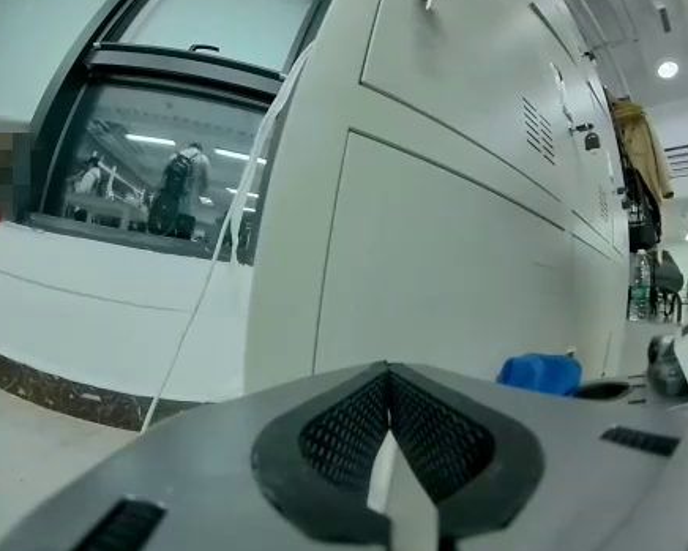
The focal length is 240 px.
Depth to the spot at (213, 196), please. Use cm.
~77.8 centimetres
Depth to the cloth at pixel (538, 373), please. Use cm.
~13.0 centimetres
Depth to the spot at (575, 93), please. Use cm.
~23.5 centimetres
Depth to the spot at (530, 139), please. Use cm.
~16.6 centimetres
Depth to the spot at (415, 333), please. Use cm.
~12.9 centimetres
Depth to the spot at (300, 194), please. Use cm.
~10.2 centimetres
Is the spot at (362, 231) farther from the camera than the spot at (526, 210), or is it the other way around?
the spot at (526, 210)
